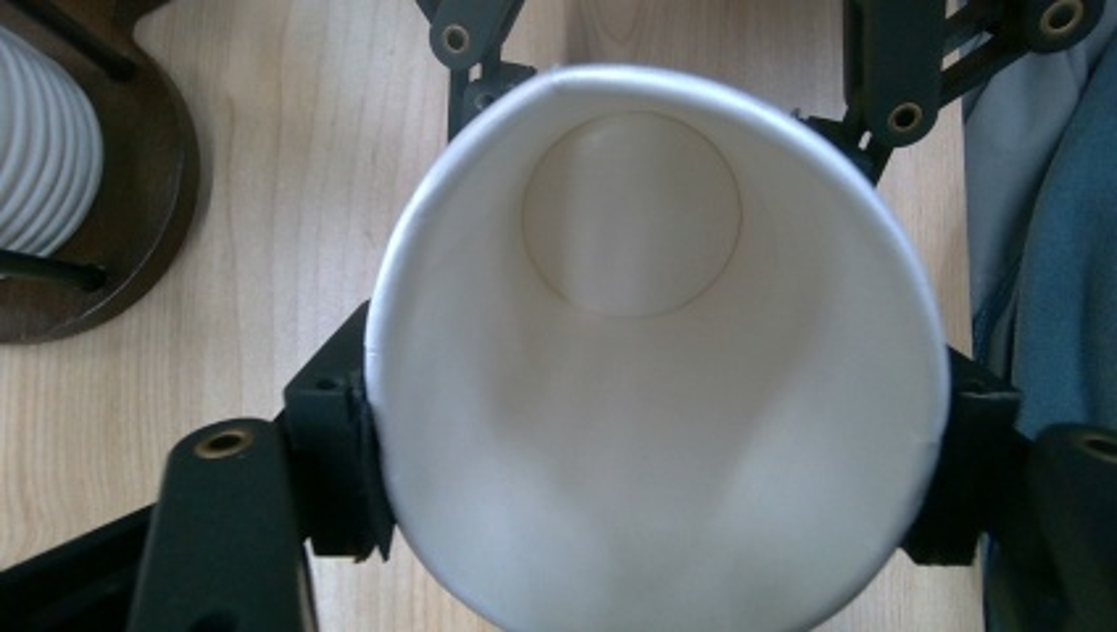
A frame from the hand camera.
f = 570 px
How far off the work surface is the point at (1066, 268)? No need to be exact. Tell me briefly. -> Its height is 0.03 m.
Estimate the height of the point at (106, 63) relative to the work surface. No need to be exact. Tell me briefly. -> Its height is 0.02 m.
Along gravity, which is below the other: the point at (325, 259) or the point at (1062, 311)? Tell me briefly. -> The point at (325, 259) is lower.
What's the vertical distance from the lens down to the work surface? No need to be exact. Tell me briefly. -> It's 0.19 m up.
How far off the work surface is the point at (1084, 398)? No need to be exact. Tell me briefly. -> It's 0.03 m up.
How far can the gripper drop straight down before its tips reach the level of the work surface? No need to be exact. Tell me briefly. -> The tips are 0.07 m up.
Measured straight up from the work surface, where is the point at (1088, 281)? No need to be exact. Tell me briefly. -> Its height is 0.03 m.
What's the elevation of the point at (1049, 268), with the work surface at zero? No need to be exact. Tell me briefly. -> It's 0.03 m up.
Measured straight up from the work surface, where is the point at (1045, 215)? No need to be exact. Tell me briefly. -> Its height is 0.03 m.
